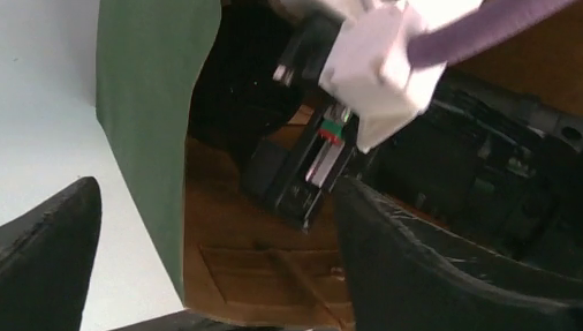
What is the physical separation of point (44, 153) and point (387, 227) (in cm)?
32.5

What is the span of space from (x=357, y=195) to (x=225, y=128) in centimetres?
13.6

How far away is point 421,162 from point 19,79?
0.31 m

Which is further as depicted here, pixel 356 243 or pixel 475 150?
pixel 475 150

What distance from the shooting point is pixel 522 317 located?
0.203ft

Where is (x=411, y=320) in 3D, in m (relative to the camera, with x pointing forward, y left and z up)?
(0.095, -0.021, -0.028)

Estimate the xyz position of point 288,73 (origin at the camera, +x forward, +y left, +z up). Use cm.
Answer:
(12.2, 0.1, 2.3)

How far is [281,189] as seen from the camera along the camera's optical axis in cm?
16.8

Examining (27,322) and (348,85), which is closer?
(27,322)

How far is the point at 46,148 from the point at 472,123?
1.000 ft

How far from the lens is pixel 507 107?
0.598 ft

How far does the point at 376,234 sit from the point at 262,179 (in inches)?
2.56

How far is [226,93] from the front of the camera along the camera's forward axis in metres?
0.26

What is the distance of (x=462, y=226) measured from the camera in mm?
192

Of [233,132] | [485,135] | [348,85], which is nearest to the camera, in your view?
[348,85]

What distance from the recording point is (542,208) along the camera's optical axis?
0.572ft

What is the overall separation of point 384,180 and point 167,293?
254 millimetres

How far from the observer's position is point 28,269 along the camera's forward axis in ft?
0.29

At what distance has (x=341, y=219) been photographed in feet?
0.47

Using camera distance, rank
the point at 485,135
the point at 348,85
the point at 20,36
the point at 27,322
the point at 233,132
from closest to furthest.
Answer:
1. the point at 27,322
2. the point at 348,85
3. the point at 485,135
4. the point at 233,132
5. the point at 20,36

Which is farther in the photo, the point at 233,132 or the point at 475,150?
the point at 233,132

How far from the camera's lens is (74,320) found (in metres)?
0.12

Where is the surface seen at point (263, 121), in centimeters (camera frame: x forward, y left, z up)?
(23.3, 1.4, 2.1)
